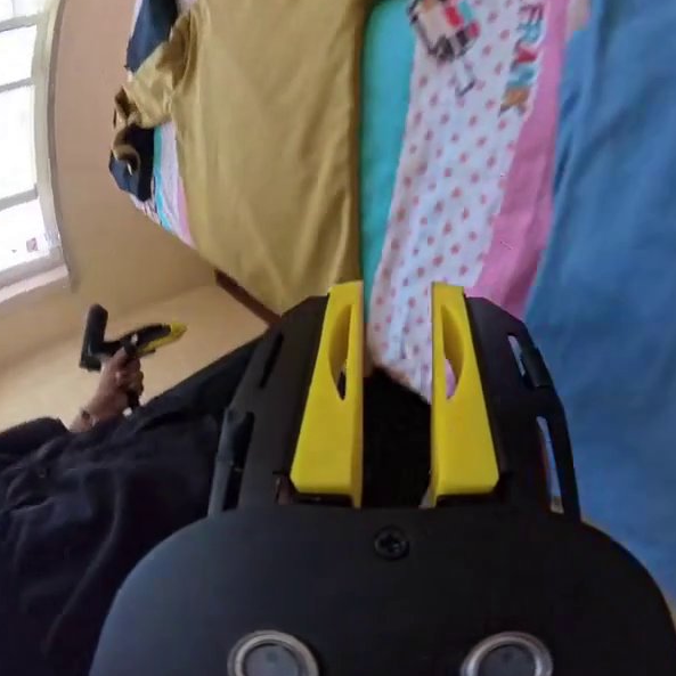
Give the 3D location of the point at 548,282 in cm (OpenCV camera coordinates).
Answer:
(12.0, -3.0, 15.3)

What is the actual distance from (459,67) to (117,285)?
6.166ft

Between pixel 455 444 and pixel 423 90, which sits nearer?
pixel 455 444

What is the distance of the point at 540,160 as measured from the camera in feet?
0.57

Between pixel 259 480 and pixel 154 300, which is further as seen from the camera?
pixel 154 300

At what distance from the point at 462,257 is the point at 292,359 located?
212 mm

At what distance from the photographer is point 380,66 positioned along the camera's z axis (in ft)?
0.75

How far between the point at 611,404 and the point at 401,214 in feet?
0.78

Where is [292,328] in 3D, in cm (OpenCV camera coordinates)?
(-1.4, -0.3, 10.0)

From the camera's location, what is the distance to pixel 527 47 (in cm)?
14.2

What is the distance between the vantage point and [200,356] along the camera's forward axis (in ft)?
4.87

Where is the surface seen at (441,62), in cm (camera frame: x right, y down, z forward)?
(8.0, -23.3, 19.4)

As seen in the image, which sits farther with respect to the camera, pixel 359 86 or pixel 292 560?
pixel 359 86

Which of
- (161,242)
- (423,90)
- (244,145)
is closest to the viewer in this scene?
(423,90)

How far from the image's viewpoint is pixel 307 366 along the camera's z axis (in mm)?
88

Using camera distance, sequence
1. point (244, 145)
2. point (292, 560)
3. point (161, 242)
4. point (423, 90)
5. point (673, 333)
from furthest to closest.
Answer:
1. point (161, 242)
2. point (244, 145)
3. point (423, 90)
4. point (673, 333)
5. point (292, 560)

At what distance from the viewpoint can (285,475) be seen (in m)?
0.07

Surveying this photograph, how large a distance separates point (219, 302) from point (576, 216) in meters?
1.88

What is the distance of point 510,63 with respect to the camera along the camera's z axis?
0.519ft

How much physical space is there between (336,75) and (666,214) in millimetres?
307

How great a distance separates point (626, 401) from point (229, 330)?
1.68 m

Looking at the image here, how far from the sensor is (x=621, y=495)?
0.14 m

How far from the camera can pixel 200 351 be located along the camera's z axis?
4.950ft
